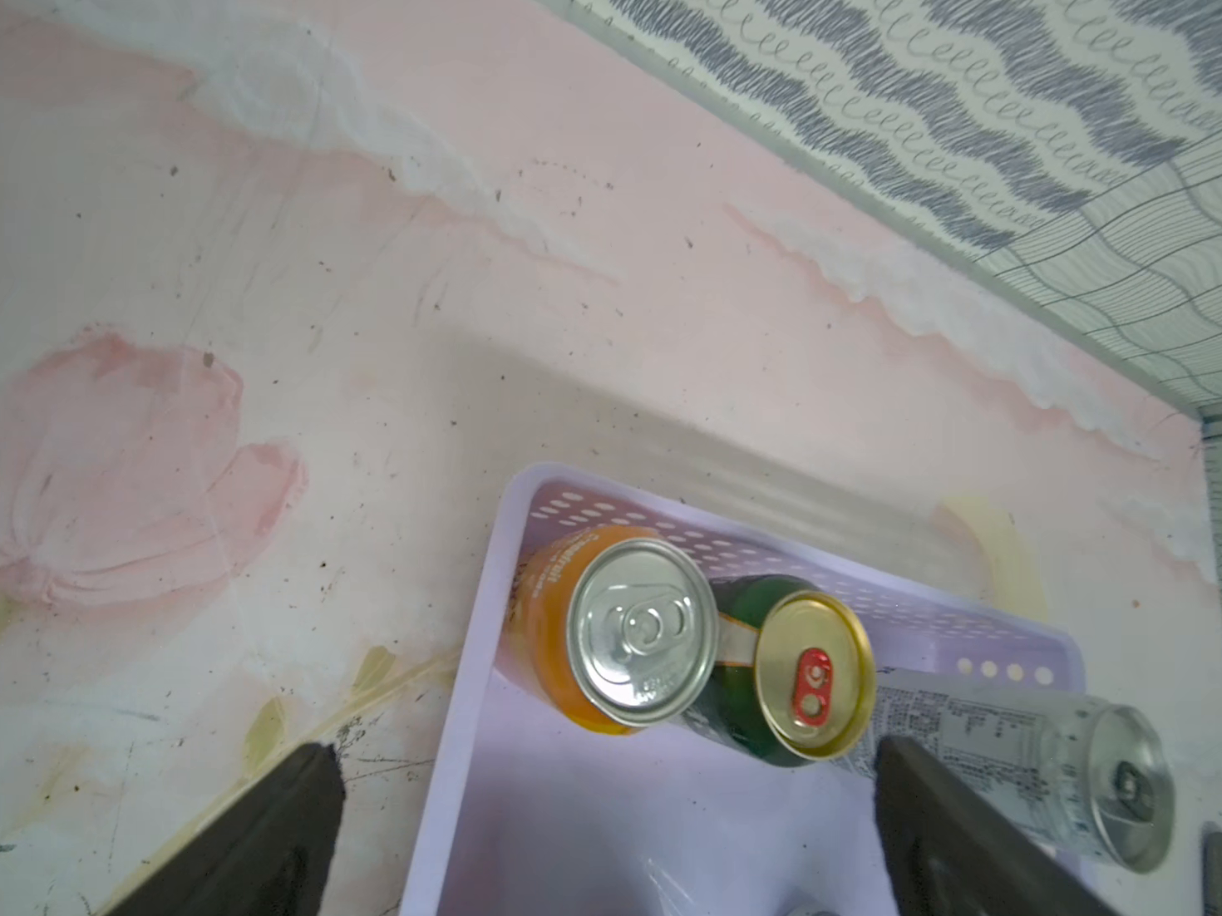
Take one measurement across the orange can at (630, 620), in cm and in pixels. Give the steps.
True span ~ 6.7 cm
Opposite edges: (523, 668), (708, 586)
Apparent span = sqrt((708 - 523)**2 + (668 - 586)**2) = 202 px
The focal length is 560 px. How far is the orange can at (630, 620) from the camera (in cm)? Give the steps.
Depth = focal length * true span / apparent span = 560 * 6.7 / 202 = 18.6 cm
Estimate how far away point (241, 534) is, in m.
0.241
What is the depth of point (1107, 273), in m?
0.505
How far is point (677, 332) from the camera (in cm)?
35.5
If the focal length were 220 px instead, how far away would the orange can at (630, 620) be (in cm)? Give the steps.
Depth = focal length * true span / apparent span = 220 * 6.7 / 202 = 7.3 cm
